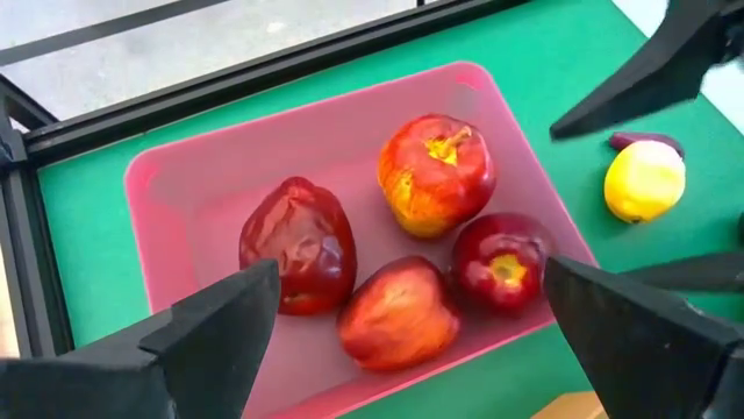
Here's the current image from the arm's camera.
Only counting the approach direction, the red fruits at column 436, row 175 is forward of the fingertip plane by 125 mm.
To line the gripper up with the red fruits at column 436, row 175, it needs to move 26 mm right.
